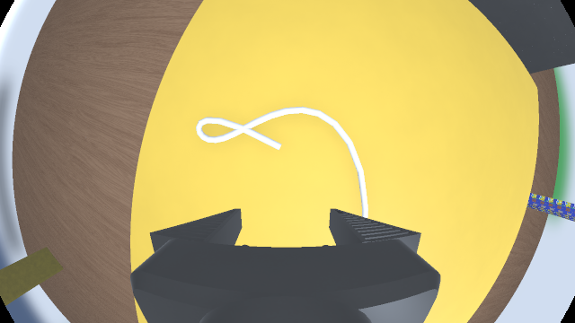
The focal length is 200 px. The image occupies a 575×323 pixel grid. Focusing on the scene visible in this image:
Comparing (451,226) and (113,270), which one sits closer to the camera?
(451,226)

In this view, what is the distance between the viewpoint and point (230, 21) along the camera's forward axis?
176 millimetres

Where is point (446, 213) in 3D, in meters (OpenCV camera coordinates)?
(0.210, 0.070, 0.196)

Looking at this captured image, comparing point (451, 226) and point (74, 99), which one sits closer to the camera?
point (451, 226)

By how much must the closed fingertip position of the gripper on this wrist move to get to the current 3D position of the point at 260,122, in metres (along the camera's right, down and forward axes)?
(-0.024, -0.083, 0.025)

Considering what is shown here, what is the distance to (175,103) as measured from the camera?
0.182 m

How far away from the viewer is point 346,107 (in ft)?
0.606

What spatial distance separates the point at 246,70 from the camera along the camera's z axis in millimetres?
181

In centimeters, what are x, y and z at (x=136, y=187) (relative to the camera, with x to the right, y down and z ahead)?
(-18.3, 3.2, 18.8)

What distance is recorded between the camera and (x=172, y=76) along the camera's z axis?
0.589 feet

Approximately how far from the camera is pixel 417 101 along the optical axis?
185 millimetres

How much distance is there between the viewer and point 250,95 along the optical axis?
18.3cm

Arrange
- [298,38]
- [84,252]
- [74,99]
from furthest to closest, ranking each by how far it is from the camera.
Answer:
1. [84,252]
2. [74,99]
3. [298,38]

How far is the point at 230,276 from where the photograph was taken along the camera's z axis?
5.1 cm

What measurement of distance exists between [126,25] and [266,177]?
1617 millimetres

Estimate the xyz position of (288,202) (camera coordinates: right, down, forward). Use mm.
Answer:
(1, 40, 191)

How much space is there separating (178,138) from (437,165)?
296 mm

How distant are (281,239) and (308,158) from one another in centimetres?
8.8

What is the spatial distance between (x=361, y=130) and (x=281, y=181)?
9.5 cm

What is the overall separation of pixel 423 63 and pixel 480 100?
125 millimetres

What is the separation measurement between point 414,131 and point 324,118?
0.107 m

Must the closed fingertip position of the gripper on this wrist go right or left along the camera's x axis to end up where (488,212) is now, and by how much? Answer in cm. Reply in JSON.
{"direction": "right", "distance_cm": 33.6}

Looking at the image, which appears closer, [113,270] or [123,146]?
[123,146]

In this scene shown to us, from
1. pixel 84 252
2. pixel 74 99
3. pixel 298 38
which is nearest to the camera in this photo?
pixel 298 38

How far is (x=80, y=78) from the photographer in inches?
32.92

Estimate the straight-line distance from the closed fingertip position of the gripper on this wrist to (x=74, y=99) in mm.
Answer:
1922

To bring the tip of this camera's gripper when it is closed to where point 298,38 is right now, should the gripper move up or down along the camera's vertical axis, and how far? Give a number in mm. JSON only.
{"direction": "up", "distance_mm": 176}
